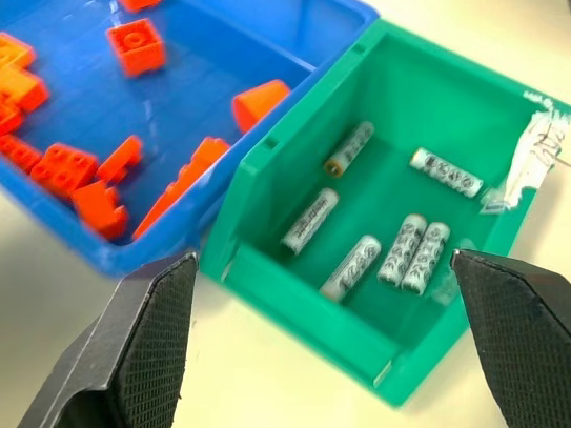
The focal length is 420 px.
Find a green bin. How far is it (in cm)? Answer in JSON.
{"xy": [277, 291], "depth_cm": 21.6}
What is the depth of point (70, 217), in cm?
19.5
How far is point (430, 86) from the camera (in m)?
0.257
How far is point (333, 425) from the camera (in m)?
0.207
